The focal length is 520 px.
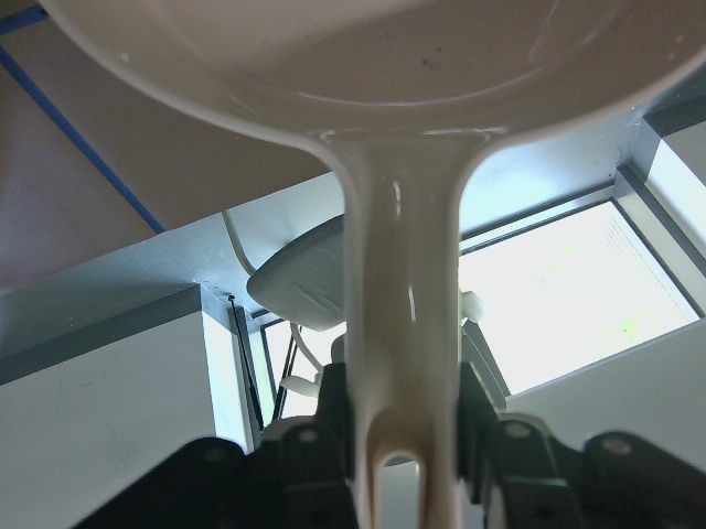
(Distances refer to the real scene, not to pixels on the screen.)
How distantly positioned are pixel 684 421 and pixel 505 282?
0.848 m

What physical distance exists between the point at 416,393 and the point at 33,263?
54.7cm

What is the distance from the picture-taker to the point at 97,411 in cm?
176.6

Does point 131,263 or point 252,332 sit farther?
point 252,332

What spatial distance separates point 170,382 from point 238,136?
1.479 meters

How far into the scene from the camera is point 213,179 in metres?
0.517

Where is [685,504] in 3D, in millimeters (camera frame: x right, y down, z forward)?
(54, 40, 86)

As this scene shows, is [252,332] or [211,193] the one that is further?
[252,332]

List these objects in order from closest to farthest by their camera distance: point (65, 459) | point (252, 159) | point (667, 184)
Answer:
point (252, 159)
point (65, 459)
point (667, 184)

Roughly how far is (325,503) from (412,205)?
7.5cm

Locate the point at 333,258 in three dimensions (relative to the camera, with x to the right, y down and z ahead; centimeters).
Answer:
(-7.1, -1.2, 130.3)

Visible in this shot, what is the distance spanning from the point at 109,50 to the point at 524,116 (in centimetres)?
11.7

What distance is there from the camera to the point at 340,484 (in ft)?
0.298

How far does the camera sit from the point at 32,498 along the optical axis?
1654mm

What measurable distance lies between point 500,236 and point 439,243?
2.165 meters

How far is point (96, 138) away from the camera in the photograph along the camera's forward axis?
447 millimetres

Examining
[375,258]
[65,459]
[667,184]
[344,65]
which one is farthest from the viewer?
[667,184]

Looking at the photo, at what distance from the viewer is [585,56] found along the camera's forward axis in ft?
0.544

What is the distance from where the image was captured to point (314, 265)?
4.275 feet

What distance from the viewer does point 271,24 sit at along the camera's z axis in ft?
0.570

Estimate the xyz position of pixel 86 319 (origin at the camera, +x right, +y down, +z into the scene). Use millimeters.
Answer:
(-1021, 207, 1910)

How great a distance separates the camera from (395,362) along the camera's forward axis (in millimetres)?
132

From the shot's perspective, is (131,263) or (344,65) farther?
(131,263)
